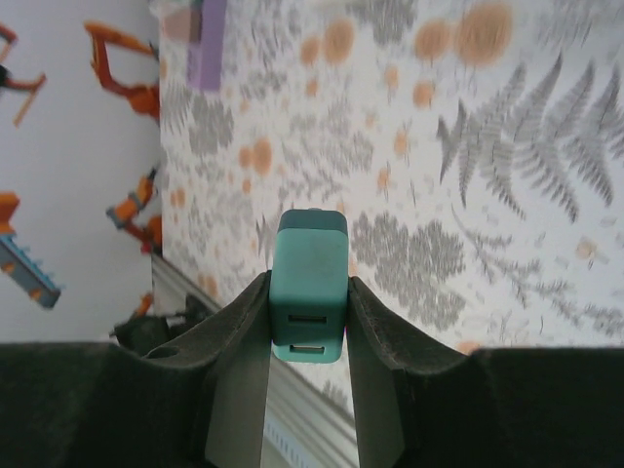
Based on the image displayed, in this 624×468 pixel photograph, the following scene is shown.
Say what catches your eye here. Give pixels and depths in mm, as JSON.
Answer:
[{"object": "teal plug", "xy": [310, 254], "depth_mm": 134}]

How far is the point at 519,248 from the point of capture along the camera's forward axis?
0.26m

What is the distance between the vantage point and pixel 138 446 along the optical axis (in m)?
0.04

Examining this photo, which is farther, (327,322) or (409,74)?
(409,74)

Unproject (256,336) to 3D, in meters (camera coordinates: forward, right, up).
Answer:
(0.088, -0.013, -0.024)

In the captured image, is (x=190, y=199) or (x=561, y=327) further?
(x=190, y=199)

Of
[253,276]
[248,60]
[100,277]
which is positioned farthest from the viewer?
[100,277]

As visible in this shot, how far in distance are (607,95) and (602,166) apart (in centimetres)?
4.0

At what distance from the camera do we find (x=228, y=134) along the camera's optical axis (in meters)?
0.55

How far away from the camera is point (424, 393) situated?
0.05 m

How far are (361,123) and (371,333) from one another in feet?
0.98

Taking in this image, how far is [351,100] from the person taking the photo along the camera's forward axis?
36.3cm

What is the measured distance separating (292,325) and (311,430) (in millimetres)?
407

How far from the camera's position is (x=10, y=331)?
73.1 centimetres

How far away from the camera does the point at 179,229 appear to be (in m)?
0.73

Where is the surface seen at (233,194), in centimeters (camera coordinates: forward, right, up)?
(55.7, -11.7, 5.5)

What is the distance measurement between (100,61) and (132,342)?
0.53 metres

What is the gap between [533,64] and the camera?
242mm
